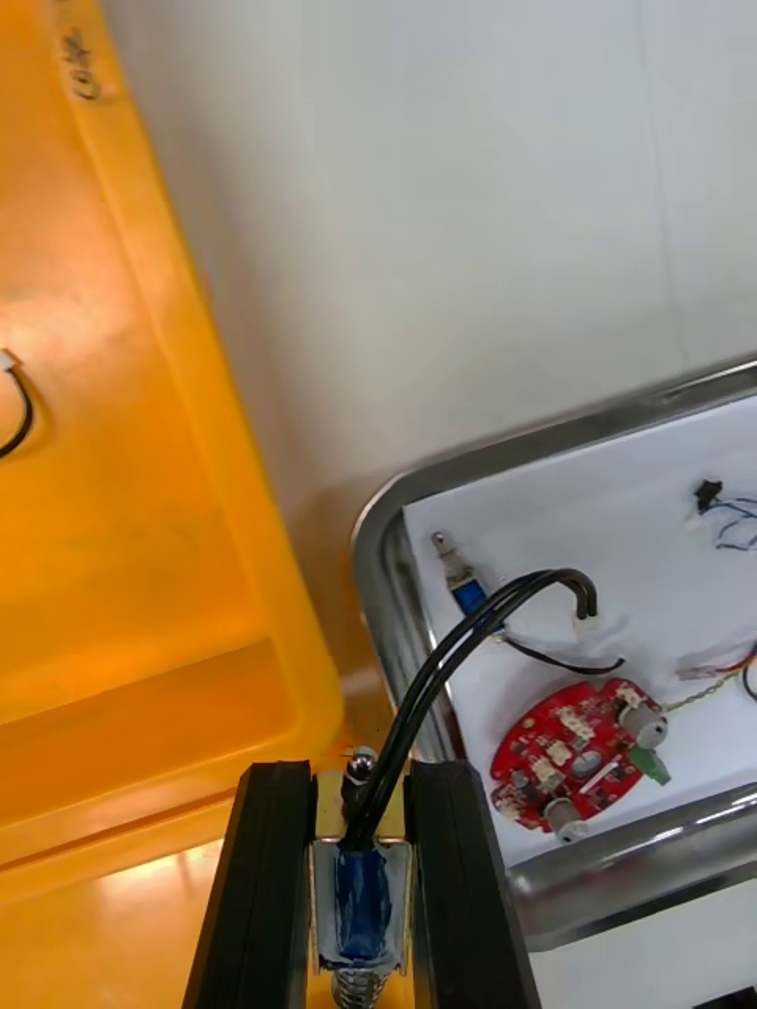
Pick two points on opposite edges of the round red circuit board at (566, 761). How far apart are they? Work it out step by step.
Physical size ≈ 9.0 cm
Edge pixels: (511, 817), (639, 689)
Apparent size = √((639 - 511)² + (817 - 689)²) = 181 px
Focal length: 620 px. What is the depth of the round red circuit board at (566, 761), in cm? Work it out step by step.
Distance = focal length · physical size / apparent size = 620 · 9.0 / 181 = 30.8 cm
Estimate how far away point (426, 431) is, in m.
0.264
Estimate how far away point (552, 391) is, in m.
0.266
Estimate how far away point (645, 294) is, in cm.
26.2
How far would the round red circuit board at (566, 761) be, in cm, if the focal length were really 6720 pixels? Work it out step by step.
Distance = focal length · physical size / apparent size = 6720 · 9.0 / 181 = 334.1 cm
